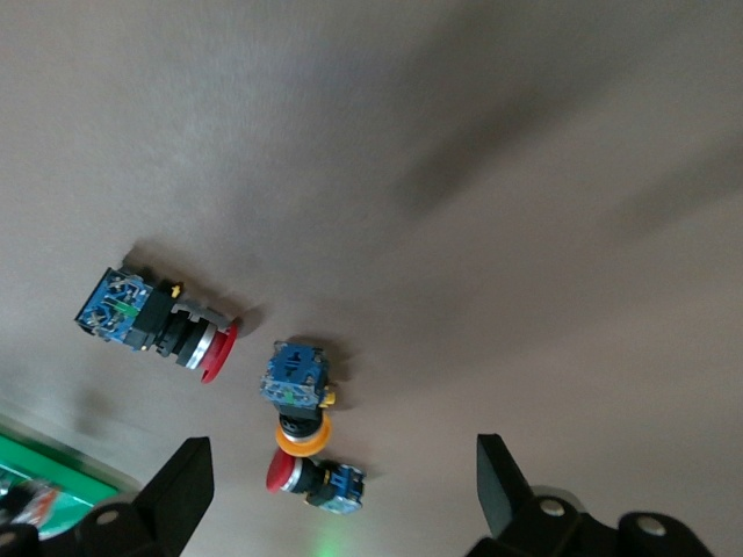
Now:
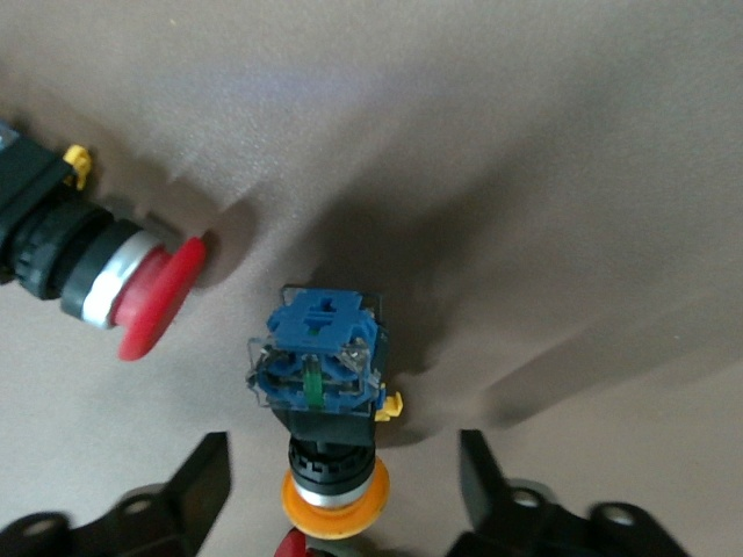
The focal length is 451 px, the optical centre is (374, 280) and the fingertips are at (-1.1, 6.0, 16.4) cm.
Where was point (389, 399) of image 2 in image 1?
[329, 395]
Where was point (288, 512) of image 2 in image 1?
[279, 443]
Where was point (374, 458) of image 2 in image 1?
[322, 421]
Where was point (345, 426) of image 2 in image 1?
[304, 411]
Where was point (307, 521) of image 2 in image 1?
[288, 448]
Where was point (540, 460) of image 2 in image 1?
[411, 420]
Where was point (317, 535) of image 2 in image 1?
[293, 454]
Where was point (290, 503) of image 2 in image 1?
[280, 439]
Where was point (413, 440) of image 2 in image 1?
[347, 408]
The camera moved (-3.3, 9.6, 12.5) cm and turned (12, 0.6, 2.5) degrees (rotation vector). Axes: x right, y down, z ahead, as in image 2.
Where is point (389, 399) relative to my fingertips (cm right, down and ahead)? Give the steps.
Match in image 1: (329, 395)
Lens distortion: small
Without the rotation = (329, 395) rotated by (-12, -0.6, -2.5) degrees = (328, 505)
Disparity in y = 505 - 399 = 106 px
Pixels from centre = 505 - 280 = 225 px
Depth = (focal length * move down - pixels from centre * move ahead) / disparity = (451 * 9.6 - 225 * 12.5) / 106 = (4329.6 - 2812.5) / 106 = 1517.1 / 106 = 14.3 cm
Right of the camera = (x - centre x) * depth / focal length = (389 - 374) * 14.3 / 451 = 0.5 cm
Down from the camera = (y - centre y) * depth / focal length = (399 - 280) * 14.3 / 451 = 3.8 cm
Offset = (right, down, depth) - fingertips = (0.5, 3.8, 14.3) - (-1.1, 6.0, 16.4) = (1.6, -2.2, -2.1) cm
Between the fingers? no
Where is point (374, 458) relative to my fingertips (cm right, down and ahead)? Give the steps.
Match in image 1: (322, 421)
Lens distortion: small
Without the rotation = (322, 421) rotated by (-12, -0.6, -2.5) degrees = (321, 537)
Disparity in y = 537 - 458 = 79 px
Pixels from centre = 537 - 280 = 257 px
Depth = (focal length * move down - pixels from centre * move ahead) / disparity = (451 * 9.6 - 257 * 12.5) / 79 = (4329.6 - 3212.5) / 79 = 1117.1 / 79 = 14.1 cm
Right of the camera = (x - centre x) * depth / focal length = (374 - 374) * 14.1 / 451 = 0.0 cm
Down from the camera = (y - centre y) * depth / focal length = (458 - 280) * 14.1 / 451 = 5.6 cm
Offset = (right, down, depth) - fingertips = (0.0, 5.6, 14.1) - (-1.1, 6.0, 16.4) = (1.1, -0.4, -2.3) cm
Between the fingers? yes
